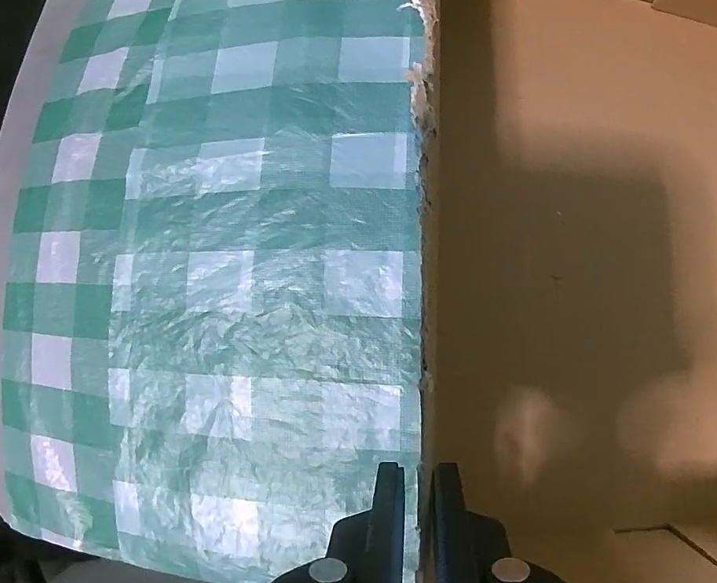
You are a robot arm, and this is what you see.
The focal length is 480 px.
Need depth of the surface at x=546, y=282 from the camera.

0.202 m

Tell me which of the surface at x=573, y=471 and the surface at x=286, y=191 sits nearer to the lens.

The surface at x=573, y=471

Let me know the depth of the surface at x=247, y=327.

0.220 m

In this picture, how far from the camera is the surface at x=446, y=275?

0.207 m

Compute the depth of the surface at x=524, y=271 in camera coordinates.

0.204 m

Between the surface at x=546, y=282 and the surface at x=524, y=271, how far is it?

0.011 m

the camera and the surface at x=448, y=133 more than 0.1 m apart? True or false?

True

